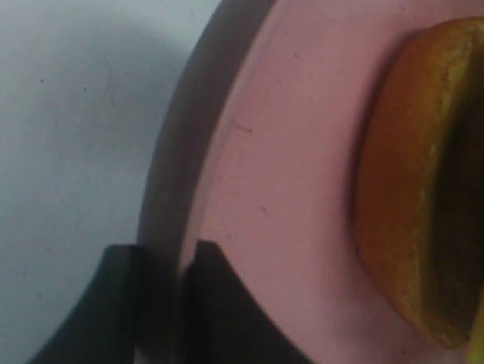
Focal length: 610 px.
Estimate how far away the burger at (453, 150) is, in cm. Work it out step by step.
Actual size ≈ 8.6 cm
Edges: (453, 20), (453, 347)
Apparent size = 347 − 20 = 327 px
Distance = focal length × actual size ÷ apparent size = 610 × 8.6 ÷ 327 = 16.0 cm
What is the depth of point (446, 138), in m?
0.158
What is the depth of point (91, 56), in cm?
32.2
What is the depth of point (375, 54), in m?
0.174
